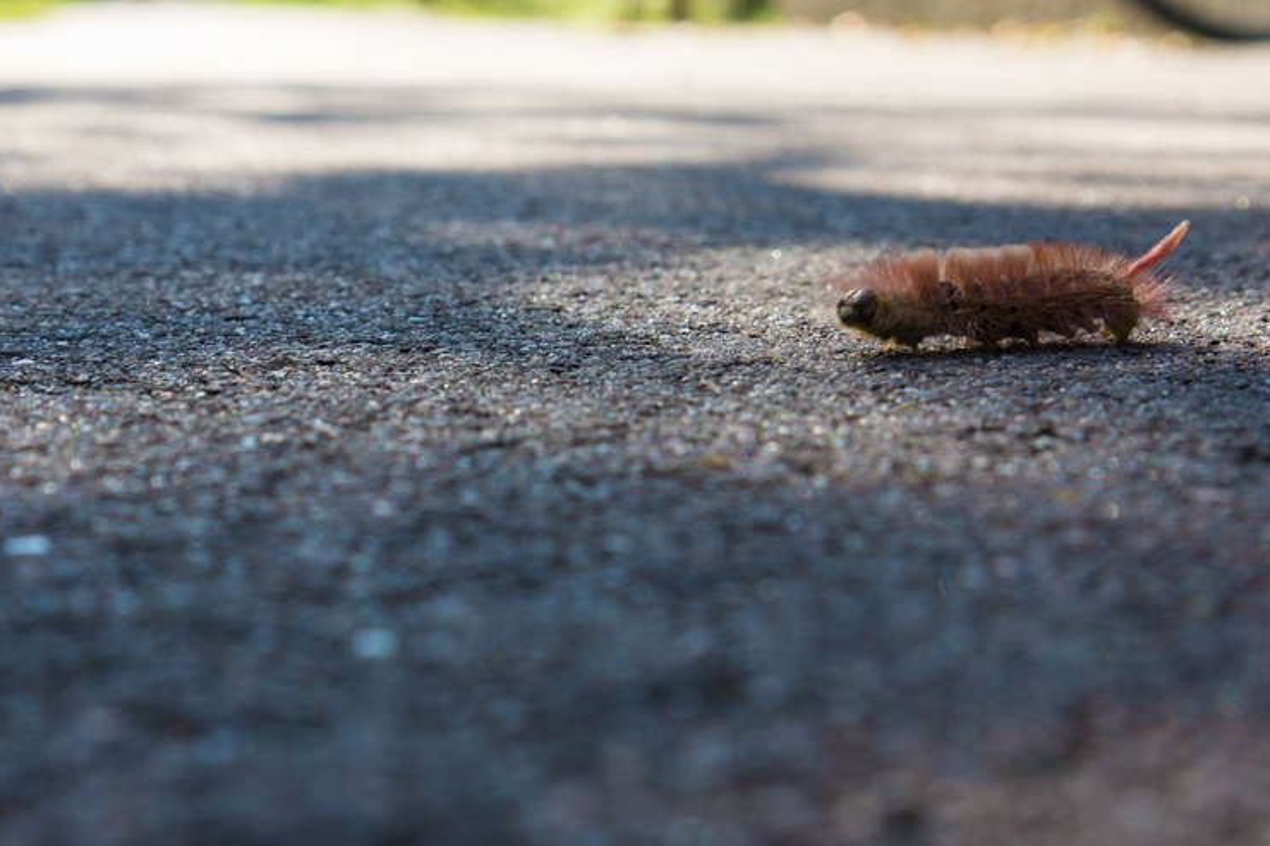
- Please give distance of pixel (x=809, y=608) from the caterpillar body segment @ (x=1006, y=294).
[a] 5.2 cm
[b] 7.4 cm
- [a]
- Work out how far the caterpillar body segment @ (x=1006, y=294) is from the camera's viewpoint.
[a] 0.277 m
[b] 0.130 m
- [a]
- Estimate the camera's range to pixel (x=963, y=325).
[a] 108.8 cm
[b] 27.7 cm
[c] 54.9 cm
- [b]
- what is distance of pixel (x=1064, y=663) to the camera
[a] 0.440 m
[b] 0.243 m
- [b]
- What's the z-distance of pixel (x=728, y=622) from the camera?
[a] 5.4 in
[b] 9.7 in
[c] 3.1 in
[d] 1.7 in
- [b]
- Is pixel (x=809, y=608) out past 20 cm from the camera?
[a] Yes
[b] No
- [a]
